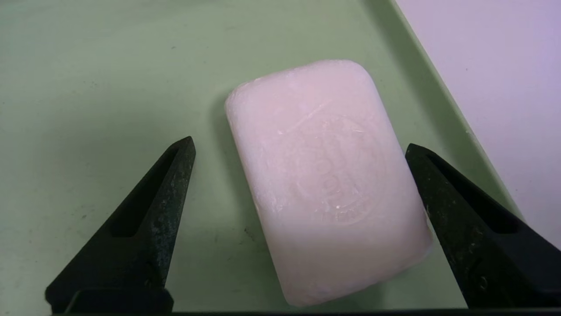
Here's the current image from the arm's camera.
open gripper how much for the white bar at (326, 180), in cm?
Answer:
5.7 cm.
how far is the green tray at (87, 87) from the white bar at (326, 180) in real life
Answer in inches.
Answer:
4.4 in.
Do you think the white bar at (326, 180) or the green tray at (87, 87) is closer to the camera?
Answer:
The white bar.
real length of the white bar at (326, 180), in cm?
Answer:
8.1 cm.
